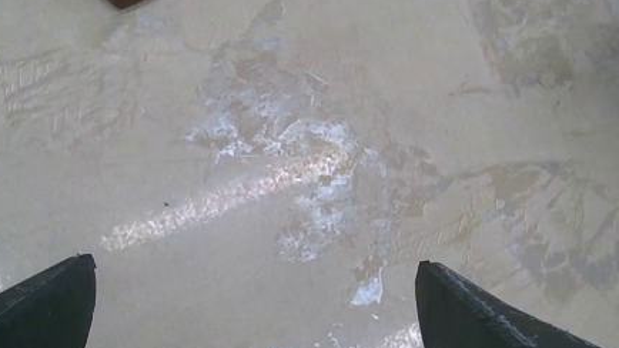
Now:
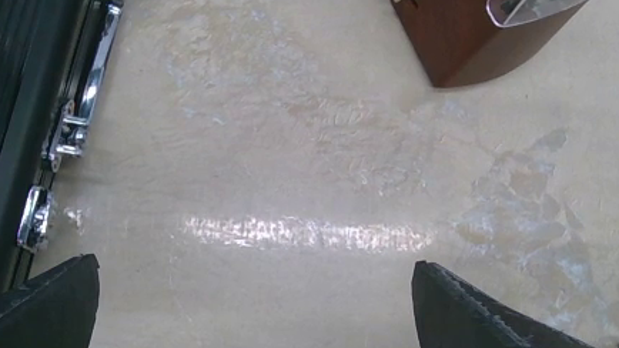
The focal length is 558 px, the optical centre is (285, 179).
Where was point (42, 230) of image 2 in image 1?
out of view
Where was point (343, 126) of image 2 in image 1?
[30, 87]
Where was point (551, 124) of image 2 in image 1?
out of view
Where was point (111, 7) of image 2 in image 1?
out of view
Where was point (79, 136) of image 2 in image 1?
out of view
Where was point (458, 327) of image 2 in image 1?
on the gripper
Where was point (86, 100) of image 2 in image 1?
out of view
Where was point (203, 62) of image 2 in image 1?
out of view
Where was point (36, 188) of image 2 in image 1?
out of view
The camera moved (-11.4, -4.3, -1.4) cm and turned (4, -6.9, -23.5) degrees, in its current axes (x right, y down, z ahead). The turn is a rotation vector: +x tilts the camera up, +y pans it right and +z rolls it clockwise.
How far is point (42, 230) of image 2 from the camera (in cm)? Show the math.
Same point in image 1: out of view, so can't triangulate
Estimated depth ~ 24.3 cm
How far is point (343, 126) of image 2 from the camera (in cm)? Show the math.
Same point in image 1: (30, 87)
Lens distortion: small
Without the rotation = (30, 87) rotated by (-4, 6.9, 23.5) degrees = (155, 53)
Disparity in x = 155 - 343 = -188 px
Pixels from centre = 155 - 285 = -130 px
Depth = (focal length * move right - pixels from centre * move ahead) / disparity = (558 * (-11.4) - (-130) * (-1.4)) / (-188) = (-6361.2 - 182) / (-188) = -6543.2 / (-188) = 34.8 cm
